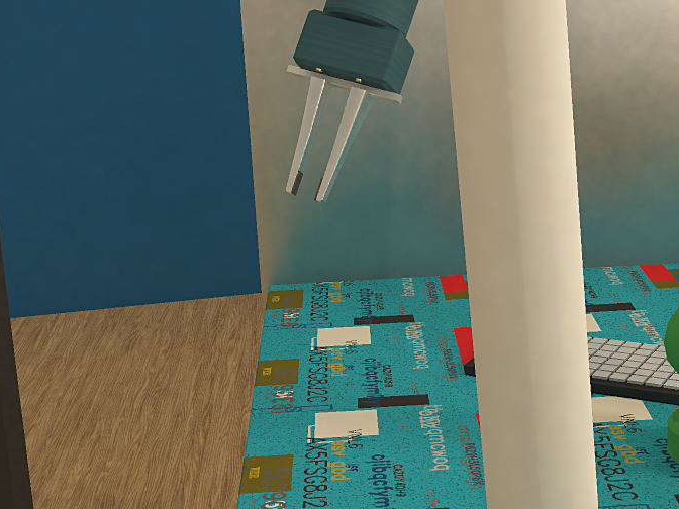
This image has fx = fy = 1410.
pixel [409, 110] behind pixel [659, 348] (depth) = 31 cm
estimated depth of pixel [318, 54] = 110 cm
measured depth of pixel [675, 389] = 141 cm
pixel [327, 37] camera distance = 110 cm
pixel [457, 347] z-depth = 161 cm
